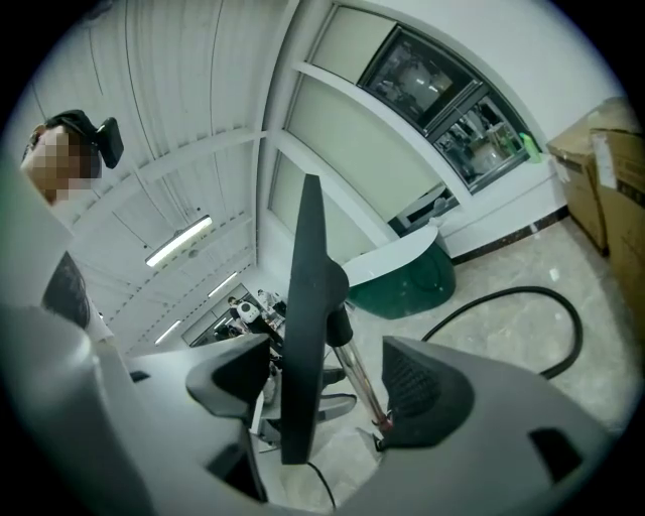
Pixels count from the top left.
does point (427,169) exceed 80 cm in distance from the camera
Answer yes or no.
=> yes
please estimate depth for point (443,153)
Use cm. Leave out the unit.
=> 92.8
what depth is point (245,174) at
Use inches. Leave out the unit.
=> 87.9
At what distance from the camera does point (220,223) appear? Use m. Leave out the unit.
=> 2.719
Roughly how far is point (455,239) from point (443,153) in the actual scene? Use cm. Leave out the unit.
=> 74.8
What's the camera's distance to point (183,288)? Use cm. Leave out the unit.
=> 313.5
